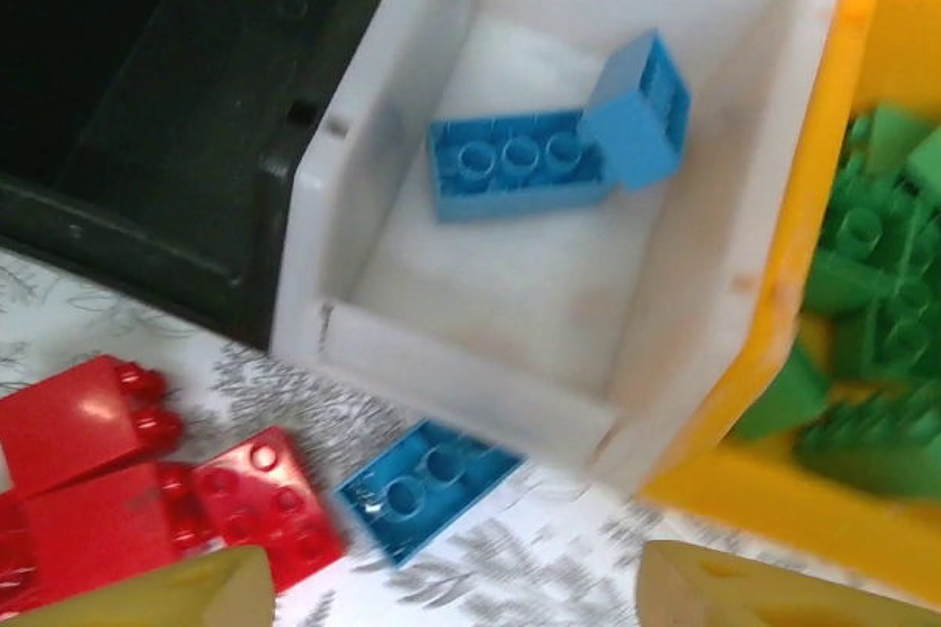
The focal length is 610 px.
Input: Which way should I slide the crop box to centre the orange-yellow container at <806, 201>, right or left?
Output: right
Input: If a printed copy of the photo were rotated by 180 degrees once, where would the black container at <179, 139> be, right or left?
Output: right
